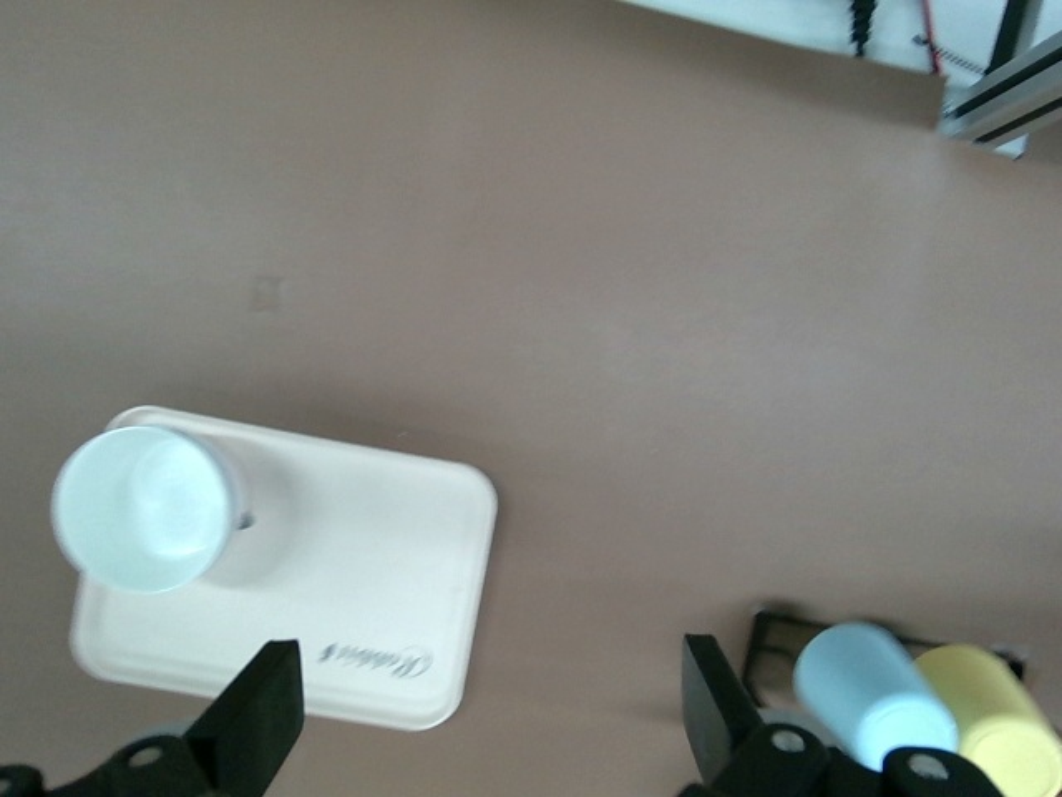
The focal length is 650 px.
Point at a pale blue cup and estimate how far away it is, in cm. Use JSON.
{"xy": [141, 507], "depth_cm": 49.4}
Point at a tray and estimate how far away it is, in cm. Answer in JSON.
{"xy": [399, 548], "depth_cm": 51.8}
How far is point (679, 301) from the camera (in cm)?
51.3
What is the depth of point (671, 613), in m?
0.530
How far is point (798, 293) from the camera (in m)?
0.516
